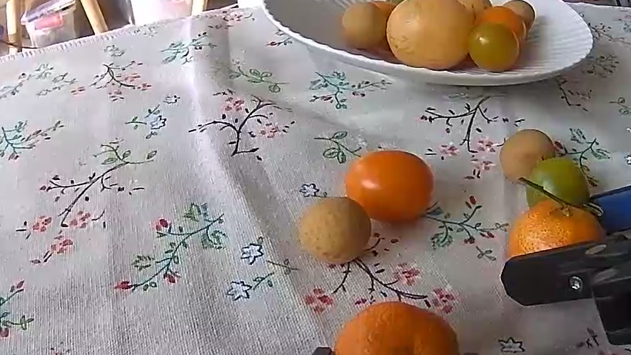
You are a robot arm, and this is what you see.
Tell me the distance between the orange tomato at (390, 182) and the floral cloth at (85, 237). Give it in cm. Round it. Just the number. 13
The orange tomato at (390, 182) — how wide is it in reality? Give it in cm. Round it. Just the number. 4
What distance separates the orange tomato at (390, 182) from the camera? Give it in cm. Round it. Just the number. 21
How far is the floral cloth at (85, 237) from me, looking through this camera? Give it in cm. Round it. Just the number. 19
